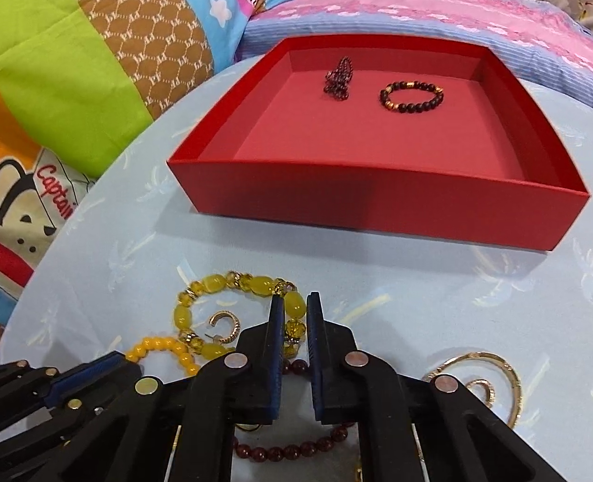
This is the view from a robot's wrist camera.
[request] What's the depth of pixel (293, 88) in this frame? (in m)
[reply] 0.285 meters
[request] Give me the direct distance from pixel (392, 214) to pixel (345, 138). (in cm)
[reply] 10.0 centimeters
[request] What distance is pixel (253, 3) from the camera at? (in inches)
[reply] 16.6 inches
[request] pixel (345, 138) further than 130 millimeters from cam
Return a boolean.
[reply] true
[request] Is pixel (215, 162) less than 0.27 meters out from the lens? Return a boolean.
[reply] true
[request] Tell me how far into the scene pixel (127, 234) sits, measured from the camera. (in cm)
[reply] 20.3 centimeters
